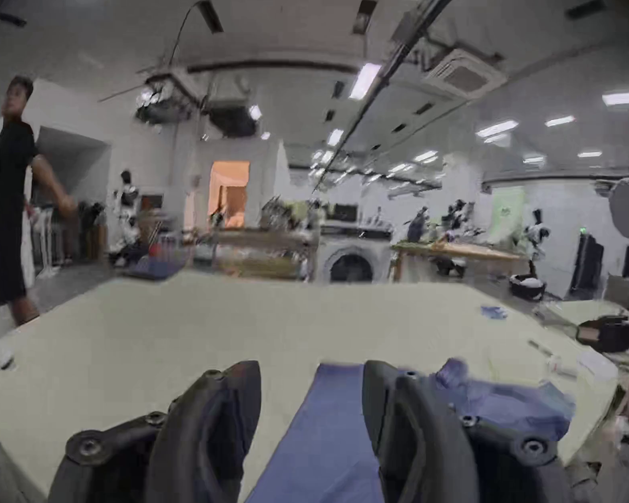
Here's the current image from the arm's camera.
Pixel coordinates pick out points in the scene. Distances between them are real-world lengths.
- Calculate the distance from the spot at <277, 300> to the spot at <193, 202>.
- 6.27 meters.
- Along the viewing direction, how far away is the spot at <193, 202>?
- 5.93 meters.
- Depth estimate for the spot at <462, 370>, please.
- 0.45 meters.
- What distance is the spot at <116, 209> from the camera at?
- 2.69 meters.
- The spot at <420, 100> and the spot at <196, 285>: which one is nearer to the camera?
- The spot at <196, 285>.
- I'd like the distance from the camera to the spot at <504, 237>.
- 4.07 meters.
